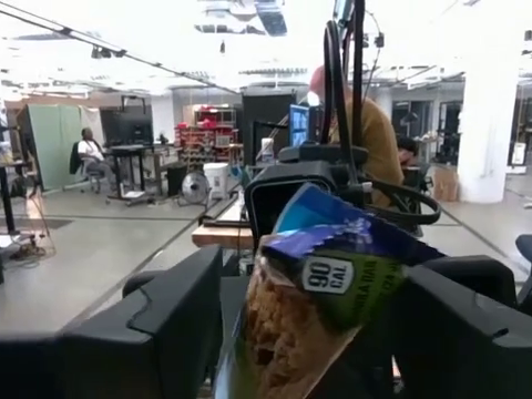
The Euclidean distance from the gripper fingertips to the granola bar at x=323, y=276 is 3.4 centimeters.
